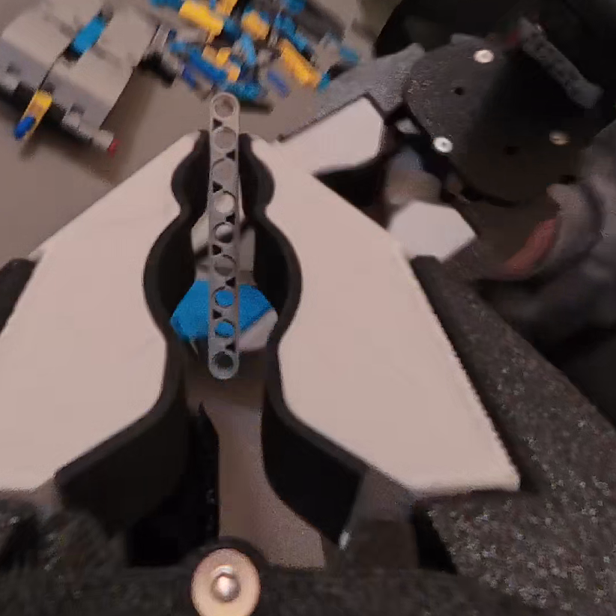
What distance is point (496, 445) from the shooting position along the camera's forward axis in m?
0.075

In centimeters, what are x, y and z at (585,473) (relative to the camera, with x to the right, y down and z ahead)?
(2.9, 1.6, 7.3)

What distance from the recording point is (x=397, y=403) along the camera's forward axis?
0.077 meters

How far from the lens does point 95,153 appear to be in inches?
11.30

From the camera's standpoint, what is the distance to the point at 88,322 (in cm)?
8.1

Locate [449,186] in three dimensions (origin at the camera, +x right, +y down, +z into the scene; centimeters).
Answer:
(5.3, -4.9, 23.6)

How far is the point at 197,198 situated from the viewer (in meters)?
0.117

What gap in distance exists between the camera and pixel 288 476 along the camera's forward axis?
0.263ft

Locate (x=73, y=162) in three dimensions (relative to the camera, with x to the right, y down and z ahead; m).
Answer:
(-0.113, -0.071, 0.272)

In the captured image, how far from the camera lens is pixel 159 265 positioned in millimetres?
93

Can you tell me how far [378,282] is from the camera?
0.093 m

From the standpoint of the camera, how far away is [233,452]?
247 millimetres
